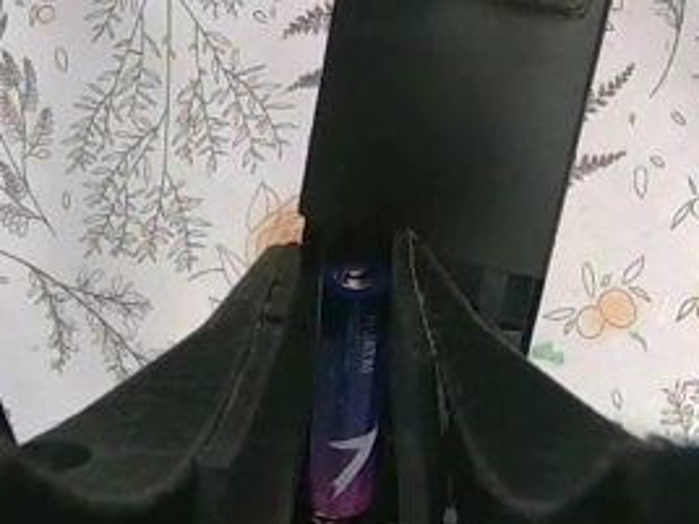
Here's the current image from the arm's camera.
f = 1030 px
The camera sees the surface at [92, 40] at a depth of 33.7 centimeters.
Along the camera's viewing axis, the surface at [436, 186] is 14.5 centimeters out.
The surface at [35, 413] lies at roughly 34.4 centimeters from the camera.
Seen from the camera, the surface at [447, 439] lies at a depth of 8.5 centimeters.
Measured from the camera, the surface at [350, 392] is 15.3 centimeters away.
From where the picture was taken, the surface at [82, 275] is about 34.1 centimeters away.
Judging by eye, the surface at [559, 178] is 14.2 centimeters from the camera.
Going straight from the surface at [559, 178] to the surface at [350, 392] covers 4.3 centimeters.
